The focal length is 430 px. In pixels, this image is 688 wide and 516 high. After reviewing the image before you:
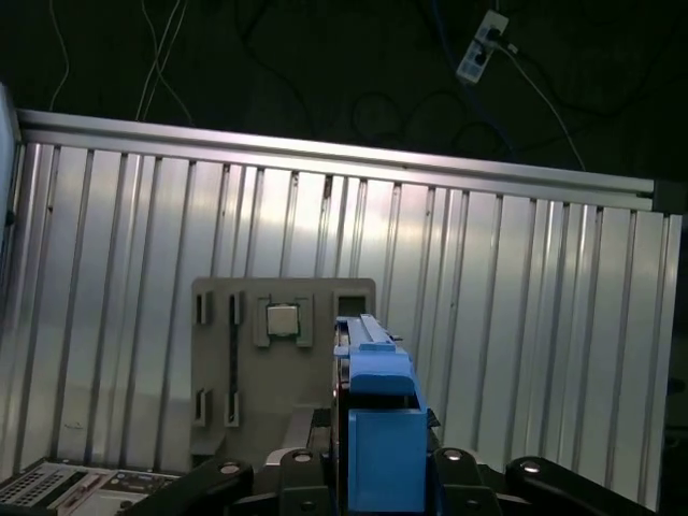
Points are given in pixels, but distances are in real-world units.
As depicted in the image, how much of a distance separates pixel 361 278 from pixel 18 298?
1.301 ft

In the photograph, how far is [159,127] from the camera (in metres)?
0.492

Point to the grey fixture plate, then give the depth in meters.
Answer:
[214, 355], 0.478 meters

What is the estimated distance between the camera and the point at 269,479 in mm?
110

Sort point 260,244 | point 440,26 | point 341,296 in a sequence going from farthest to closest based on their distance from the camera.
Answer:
point 440,26 > point 260,244 > point 341,296

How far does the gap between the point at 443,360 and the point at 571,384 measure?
152 millimetres

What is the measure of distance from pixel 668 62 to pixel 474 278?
4.527ft

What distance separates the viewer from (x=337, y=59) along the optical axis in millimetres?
1341

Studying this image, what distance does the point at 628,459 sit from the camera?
48.6 cm

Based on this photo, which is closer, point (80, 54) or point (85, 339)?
point (85, 339)

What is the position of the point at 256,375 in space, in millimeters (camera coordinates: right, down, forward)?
(-96, 125, 478)

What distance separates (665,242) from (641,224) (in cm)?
3.7

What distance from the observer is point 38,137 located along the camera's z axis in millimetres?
490

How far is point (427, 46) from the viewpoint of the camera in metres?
1.337

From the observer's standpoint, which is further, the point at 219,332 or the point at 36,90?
the point at 36,90

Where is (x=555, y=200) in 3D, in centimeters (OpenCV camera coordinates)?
(24.9, -7.5, 49.4)

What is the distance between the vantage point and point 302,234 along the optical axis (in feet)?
1.614

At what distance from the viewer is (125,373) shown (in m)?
0.485

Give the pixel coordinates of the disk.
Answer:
[376, 410]
